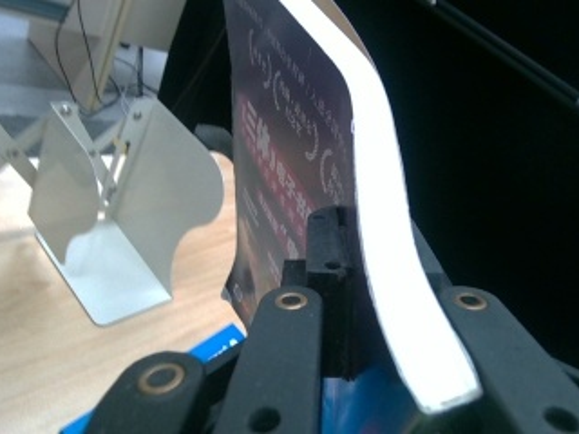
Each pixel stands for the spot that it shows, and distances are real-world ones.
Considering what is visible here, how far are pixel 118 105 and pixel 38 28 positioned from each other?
1.514 feet

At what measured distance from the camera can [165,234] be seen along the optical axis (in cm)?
44.1

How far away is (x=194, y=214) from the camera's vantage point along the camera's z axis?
410mm

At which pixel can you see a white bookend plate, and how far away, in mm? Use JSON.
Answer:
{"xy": [122, 208], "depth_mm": 480}

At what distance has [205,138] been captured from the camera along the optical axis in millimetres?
1889

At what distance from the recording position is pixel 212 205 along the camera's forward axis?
1.286 ft

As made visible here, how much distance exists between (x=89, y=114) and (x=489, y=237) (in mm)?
1679

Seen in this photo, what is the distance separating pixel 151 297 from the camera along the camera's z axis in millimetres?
439

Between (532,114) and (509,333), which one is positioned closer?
(509,333)

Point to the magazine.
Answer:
(294,136)

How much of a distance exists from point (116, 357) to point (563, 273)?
3.784 feet

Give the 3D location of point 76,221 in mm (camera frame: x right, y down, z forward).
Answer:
(-187, 4, 358)

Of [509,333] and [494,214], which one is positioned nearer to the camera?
[509,333]

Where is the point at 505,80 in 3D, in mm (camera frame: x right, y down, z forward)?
(597, -378, 1039)

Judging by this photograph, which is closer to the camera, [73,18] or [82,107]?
[73,18]

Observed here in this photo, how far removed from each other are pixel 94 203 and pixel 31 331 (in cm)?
12.9

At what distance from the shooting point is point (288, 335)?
6.4 cm

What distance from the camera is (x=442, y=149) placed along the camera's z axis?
46.62 inches

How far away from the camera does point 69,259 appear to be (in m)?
0.424
